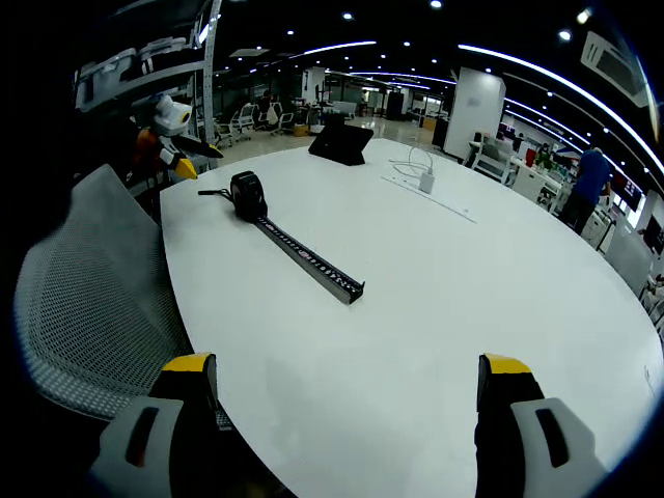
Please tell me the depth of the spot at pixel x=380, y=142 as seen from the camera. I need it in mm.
Around 1034 mm.
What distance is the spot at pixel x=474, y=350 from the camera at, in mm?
Around 219 mm.
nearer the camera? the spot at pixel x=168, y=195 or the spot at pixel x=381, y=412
The spot at pixel x=381, y=412.
